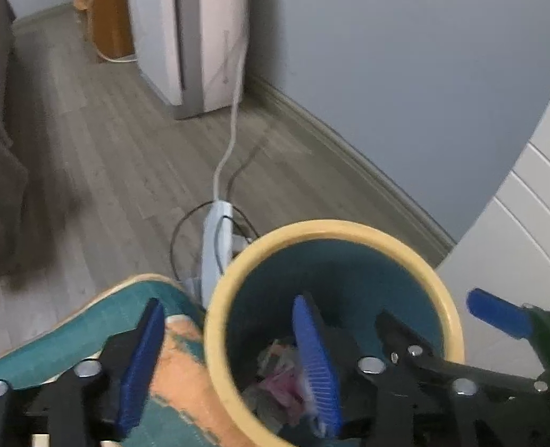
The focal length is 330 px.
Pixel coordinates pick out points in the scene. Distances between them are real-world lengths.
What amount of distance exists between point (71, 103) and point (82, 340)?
102.5cm

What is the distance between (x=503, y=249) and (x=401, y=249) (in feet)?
0.549

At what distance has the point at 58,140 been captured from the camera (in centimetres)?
80.7

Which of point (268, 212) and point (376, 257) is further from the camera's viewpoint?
point (268, 212)

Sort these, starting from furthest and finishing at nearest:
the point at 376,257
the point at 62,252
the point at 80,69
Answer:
the point at 80,69 → the point at 62,252 → the point at 376,257

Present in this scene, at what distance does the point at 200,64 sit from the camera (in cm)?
81.0

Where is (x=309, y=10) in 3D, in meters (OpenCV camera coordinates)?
(0.099, -0.506, 0.664)

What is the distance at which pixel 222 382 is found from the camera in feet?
0.781

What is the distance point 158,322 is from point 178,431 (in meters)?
0.197

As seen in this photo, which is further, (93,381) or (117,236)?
(117,236)

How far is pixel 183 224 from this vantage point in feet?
2.197

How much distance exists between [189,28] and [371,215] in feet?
2.123

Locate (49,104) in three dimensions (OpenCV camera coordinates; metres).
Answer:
(-0.812, -0.448, 0.937)

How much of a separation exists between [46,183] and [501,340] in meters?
1.032

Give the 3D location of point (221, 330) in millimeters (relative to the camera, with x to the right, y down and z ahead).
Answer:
(-45, 92, 267)

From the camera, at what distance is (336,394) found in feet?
0.241

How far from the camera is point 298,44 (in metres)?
0.759

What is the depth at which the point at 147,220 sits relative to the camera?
26.15 inches

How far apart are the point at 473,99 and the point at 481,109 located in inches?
0.84

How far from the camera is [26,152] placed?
2.491 ft

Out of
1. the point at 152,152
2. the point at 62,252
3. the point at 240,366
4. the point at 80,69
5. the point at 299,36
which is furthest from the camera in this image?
the point at 80,69

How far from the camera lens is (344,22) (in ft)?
1.997
